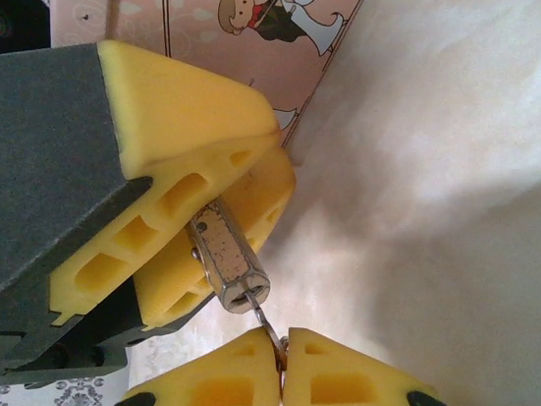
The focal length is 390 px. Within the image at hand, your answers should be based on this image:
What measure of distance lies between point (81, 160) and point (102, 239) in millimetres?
15

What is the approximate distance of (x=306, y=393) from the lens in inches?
2.52

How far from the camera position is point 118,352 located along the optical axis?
0.12 meters

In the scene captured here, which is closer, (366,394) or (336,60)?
(366,394)

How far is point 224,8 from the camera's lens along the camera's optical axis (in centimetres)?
11.1

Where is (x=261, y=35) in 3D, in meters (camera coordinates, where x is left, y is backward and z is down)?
(0.003, -0.121, -0.052)

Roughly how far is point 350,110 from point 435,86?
3.4 centimetres

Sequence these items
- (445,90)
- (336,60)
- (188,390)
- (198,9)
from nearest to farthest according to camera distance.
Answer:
1. (188,390)
2. (445,90)
3. (198,9)
4. (336,60)

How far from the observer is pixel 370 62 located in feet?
0.37

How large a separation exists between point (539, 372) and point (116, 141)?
0.273 ft

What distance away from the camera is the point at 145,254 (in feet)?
0.27

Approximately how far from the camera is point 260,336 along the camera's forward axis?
0.278 ft

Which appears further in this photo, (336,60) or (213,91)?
(336,60)

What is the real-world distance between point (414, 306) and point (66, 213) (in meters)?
0.07

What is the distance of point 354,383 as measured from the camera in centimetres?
7.0

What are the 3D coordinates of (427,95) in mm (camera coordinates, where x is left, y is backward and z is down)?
(-37, -90, -25)

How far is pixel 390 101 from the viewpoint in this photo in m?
0.10

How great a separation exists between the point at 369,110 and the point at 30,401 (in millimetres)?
710

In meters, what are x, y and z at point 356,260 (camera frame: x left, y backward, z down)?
(-0.024, -0.109, 0.016)

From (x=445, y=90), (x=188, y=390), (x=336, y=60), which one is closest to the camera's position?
(x=188, y=390)

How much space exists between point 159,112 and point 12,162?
0.093 ft

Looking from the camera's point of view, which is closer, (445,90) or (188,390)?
(188,390)

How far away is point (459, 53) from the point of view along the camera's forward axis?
3.26 inches
